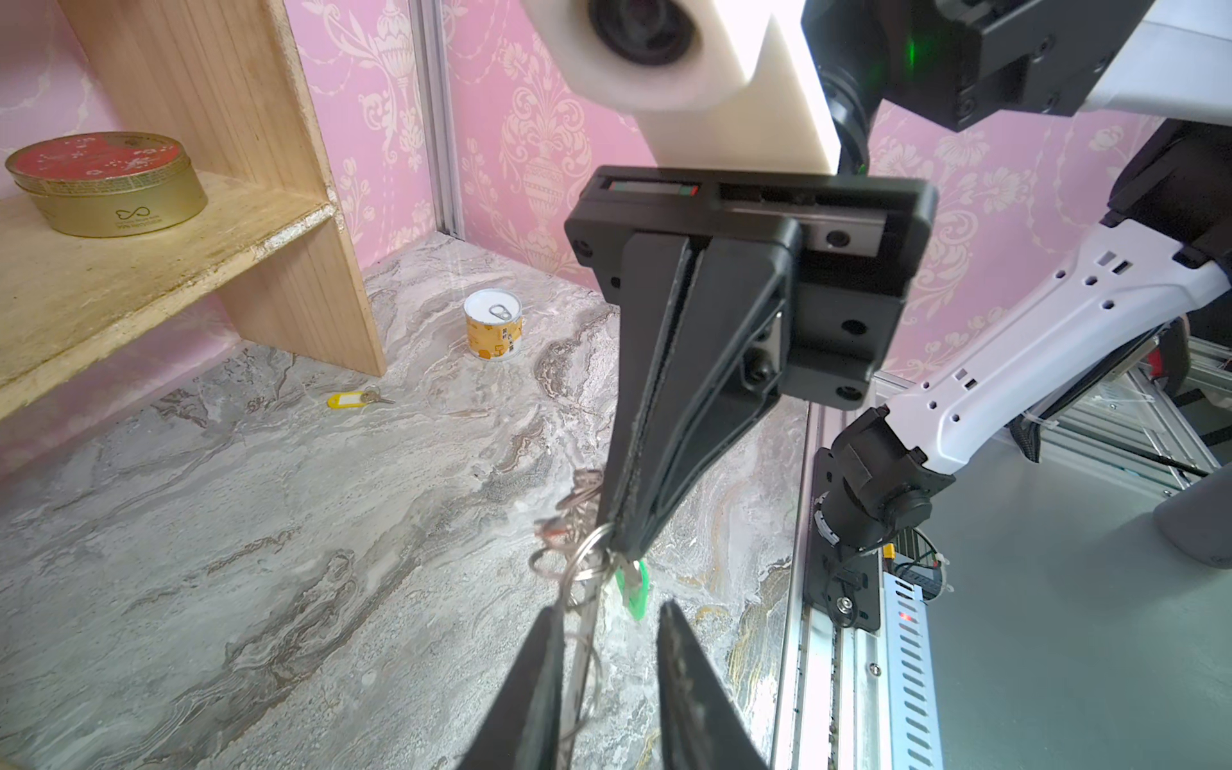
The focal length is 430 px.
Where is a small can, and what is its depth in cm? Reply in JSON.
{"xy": [494, 308], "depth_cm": 58.1}
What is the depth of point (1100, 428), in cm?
66.9
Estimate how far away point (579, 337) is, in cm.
66.2
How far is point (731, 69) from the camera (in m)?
0.068
